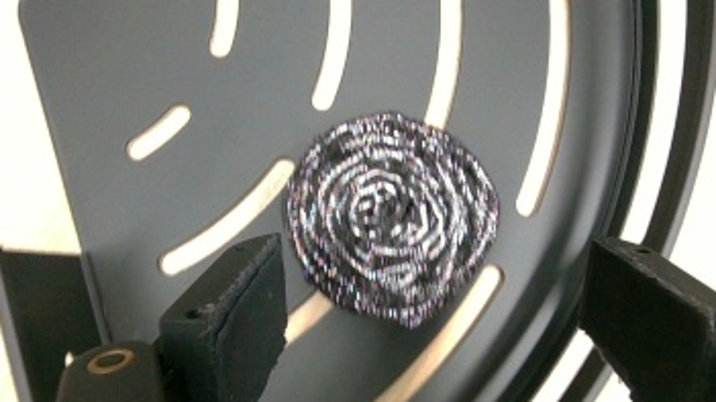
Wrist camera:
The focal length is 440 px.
Edge to edge, how wide is the steel scrubber at x=392, y=217? I need it in m. Use a full sentence.
=> Measured across, the steel scrubber at x=392, y=217 comes to 0.055 m.
When you look at this picture and think about how far things are from the camera, which would you say is nearer, the steel scrubber at x=392, y=217 or the dark metal tray at x=117, y=82? Use a full sentence.
=> Of the steel scrubber at x=392, y=217 and the dark metal tray at x=117, y=82, the one in front from the camera's view is the steel scrubber.
